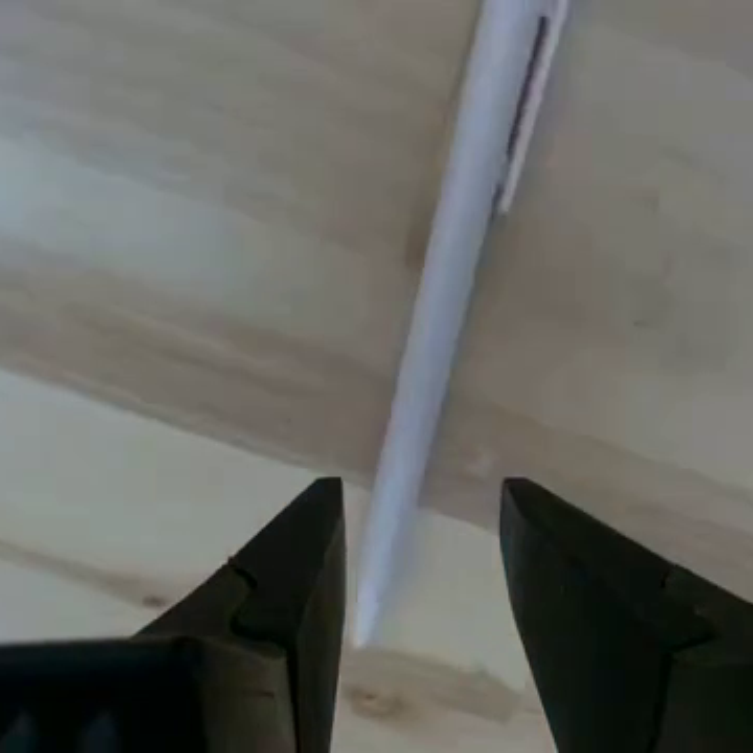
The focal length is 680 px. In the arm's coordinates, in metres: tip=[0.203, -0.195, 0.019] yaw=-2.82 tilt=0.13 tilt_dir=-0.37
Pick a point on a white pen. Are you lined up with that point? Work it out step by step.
White pen: at (452, 272)
Going straight down, the gripper lands at: (427, 439)
Error right in the picture ≈ 0.004 m
Error up in the picture ≈ 0.034 m
Picture right, in the arm's axes = (cos(yaw), sin(yaw)) = (cos(-2.82), sin(-2.82)) = (-0.949, -0.316)
Picture up, in the arm's axes = (-sin(yaw), cos(yaw)) = (0.316, -0.949)
Move = error right × picture right + error up × picture up = 0.004 × (-0.949, -0.316) + 0.034 × (0.316, -0.949) = (0.007, -0.034) m
Target = tip + move = (0.203, -0.195) + (0.007, -0.034) = (0.210, -0.229) m
Length of the move = √(0.007² + (-0.034)²) = 0.035 m
Lined up (within 0.02 m)? 0.035 ≥ 0.02, so no
